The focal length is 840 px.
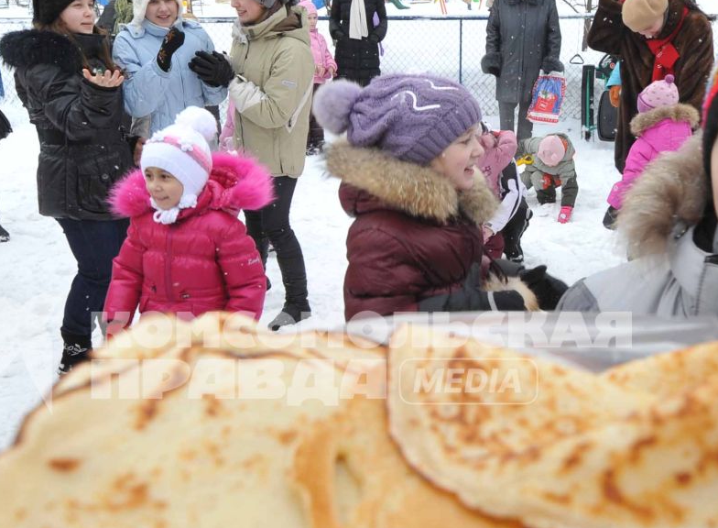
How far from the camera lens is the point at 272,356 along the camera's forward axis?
70cm

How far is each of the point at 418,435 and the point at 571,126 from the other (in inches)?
476

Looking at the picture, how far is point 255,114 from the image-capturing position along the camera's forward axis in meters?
5.65

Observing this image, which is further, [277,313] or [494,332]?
[277,313]

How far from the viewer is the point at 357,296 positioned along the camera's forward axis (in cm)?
280

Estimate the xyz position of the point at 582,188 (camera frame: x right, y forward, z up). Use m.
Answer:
(2.25, 8.93, 0.73)

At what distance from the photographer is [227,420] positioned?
0.65m

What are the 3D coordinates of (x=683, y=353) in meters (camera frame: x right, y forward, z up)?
(0.26, 0.69, -0.07)

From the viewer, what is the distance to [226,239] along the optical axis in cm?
377

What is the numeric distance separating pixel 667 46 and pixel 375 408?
679 cm

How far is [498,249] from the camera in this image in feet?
12.3

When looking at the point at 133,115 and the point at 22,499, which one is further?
the point at 133,115

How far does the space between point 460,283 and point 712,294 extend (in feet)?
4.72

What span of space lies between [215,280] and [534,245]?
3.89 metres

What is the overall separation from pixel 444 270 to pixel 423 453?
216 centimetres

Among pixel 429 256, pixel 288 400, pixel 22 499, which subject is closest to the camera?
pixel 22 499

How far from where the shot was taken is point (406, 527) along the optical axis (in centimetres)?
55

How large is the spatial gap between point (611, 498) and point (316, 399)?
23cm

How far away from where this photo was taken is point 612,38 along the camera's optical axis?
286 inches

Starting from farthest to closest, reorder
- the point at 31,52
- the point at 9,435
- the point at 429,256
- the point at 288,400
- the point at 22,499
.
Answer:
1. the point at 31,52
2. the point at 9,435
3. the point at 429,256
4. the point at 288,400
5. the point at 22,499

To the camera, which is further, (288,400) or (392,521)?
(288,400)

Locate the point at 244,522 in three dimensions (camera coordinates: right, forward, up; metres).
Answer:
(-0.08, 0.58, -0.18)

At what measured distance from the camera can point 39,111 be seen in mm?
4935
